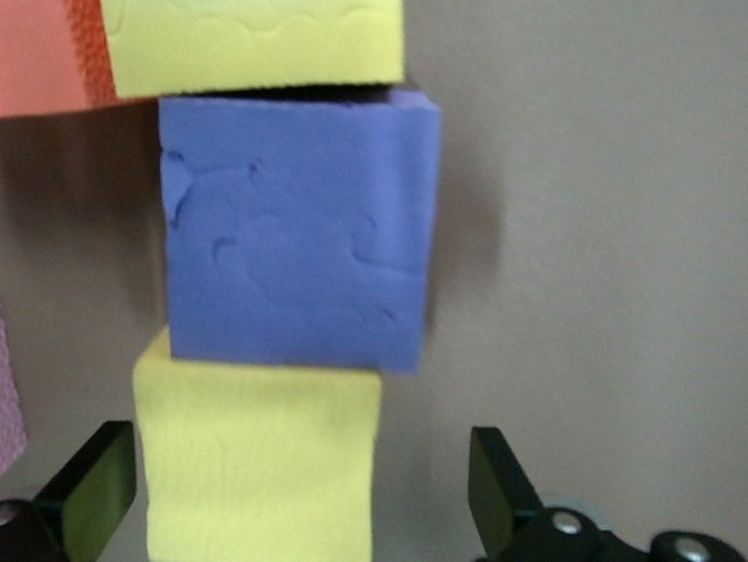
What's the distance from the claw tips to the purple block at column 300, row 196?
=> 8.3cm
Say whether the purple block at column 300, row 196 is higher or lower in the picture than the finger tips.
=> higher
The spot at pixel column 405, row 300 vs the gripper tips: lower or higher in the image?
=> higher
